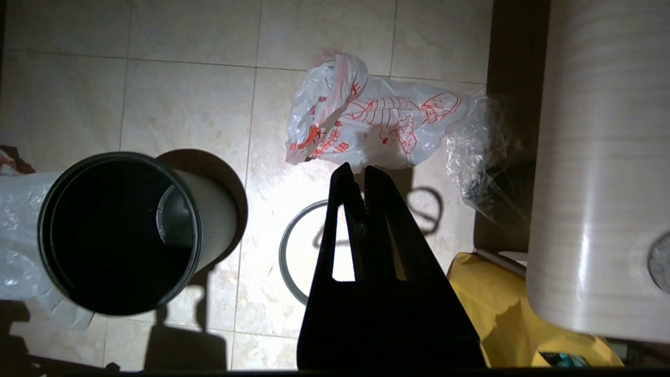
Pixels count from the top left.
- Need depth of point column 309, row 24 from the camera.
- 29.7 in
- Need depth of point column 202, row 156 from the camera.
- 30.6 in
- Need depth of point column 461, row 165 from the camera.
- 29.0 in
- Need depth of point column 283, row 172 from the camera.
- 30.1 in
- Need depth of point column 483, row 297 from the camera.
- 23.0 in
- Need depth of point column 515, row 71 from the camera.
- 28.6 in
